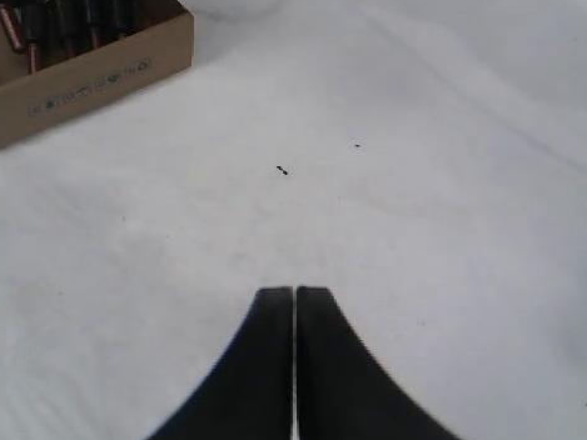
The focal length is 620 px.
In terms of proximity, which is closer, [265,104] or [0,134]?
[0,134]

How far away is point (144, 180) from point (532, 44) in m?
0.34

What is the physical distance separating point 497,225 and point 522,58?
0.17 metres

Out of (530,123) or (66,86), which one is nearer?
(66,86)

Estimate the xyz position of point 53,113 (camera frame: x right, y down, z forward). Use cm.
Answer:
(-15.1, -6.7, 38.4)

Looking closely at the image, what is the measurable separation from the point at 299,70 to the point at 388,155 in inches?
3.77

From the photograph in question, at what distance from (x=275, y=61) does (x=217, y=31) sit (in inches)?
2.04

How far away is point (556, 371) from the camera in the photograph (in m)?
0.39

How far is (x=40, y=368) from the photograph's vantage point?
0.33 m

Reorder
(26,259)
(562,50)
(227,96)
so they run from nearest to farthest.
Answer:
1. (26,259)
2. (227,96)
3. (562,50)

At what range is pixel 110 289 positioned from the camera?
0.36 meters

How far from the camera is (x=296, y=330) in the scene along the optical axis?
103 mm

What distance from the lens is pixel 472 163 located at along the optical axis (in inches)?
17.76

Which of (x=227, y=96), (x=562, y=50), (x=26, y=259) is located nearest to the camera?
(x=26, y=259)

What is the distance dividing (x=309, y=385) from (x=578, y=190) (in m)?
0.42

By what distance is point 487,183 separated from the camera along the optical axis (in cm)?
44.4

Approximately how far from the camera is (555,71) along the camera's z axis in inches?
19.95

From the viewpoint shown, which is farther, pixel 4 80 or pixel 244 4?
pixel 244 4

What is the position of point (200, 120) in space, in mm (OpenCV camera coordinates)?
(-65, -69, 426)

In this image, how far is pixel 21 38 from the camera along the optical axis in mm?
383

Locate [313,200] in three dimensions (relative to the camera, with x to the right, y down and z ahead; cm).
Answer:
(1.3, -1.3, 41.3)

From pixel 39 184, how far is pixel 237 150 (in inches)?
5.00

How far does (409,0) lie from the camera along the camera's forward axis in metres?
0.52
